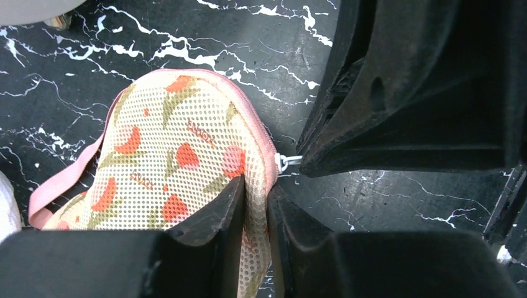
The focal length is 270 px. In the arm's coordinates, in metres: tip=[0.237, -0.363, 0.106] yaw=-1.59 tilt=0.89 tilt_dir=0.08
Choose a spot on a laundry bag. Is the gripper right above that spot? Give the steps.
Laundry bag: at (174, 156)
Spot straight below the gripper: (255, 185)
Offset right in the image ≈ -0.056 m
Offset up in the image ≈ 0.016 m
Image right, in the arm's axes = (cos(yaw), sin(yaw)) = (cos(-1.59), sin(-1.59)) = (-0.019, -1.000)
Image up, in the arm's axes = (-sin(yaw), cos(yaw)) = (1.000, -0.019)
Move = offset right × image right + offset up × image up = -0.056 × (-0.019, -1.000) + 0.016 × (1.000, -0.019) = (0.017, 0.056) m
Goal = tip + move = (0.237, -0.363) + (0.017, 0.056) = (0.254, -0.307) m
Length of the move = √(0.017² + 0.056²) = 0.059 m
Lined up (within 0.02 m)? 0.059 ≥ 0.02, so no
